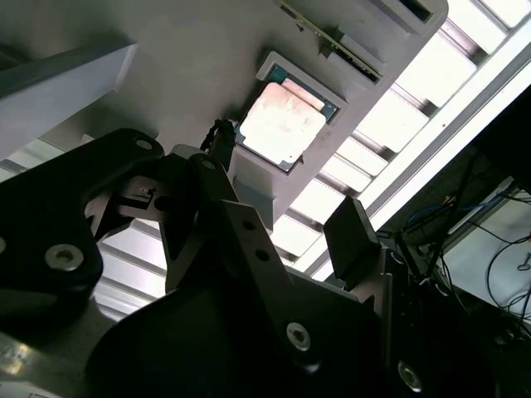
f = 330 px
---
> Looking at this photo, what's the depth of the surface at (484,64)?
~20.2 cm
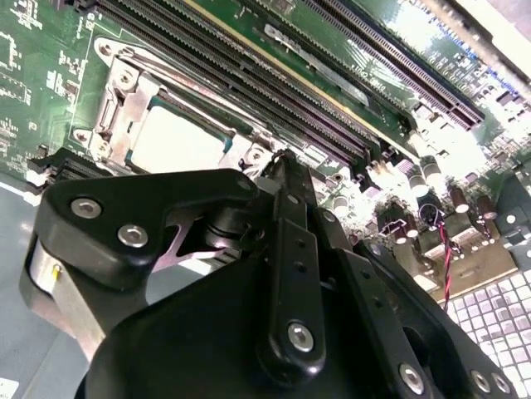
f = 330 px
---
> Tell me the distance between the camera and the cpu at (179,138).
~16.2 cm
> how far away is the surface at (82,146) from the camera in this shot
~18.5 cm
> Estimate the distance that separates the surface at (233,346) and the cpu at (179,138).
~12.0 cm
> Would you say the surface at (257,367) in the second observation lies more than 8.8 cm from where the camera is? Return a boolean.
False
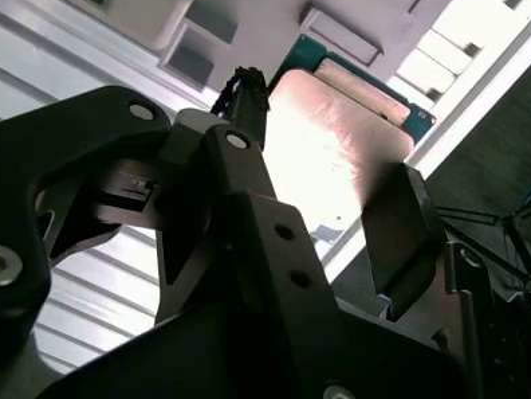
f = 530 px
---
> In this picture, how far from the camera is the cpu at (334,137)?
~14.8 cm
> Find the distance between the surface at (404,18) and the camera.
~34.0 cm
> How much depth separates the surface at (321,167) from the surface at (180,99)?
~24.1 cm
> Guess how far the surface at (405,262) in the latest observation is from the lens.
~13.3 cm
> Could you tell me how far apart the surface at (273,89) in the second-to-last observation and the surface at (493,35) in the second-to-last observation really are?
~9.4 cm
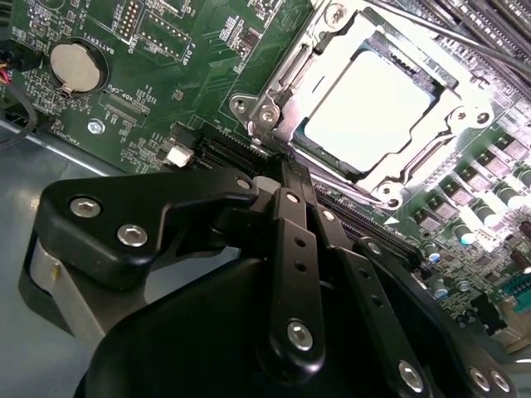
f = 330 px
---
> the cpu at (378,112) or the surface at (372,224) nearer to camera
The cpu at (378,112)
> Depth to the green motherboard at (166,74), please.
~14.3 cm
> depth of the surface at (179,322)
~6.5 cm
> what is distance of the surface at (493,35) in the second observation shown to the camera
~6.0 cm
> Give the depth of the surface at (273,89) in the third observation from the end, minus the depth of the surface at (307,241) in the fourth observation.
4.7 cm
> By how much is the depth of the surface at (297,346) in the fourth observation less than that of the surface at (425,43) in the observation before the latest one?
29.3 cm
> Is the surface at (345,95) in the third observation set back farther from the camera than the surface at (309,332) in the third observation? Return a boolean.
True
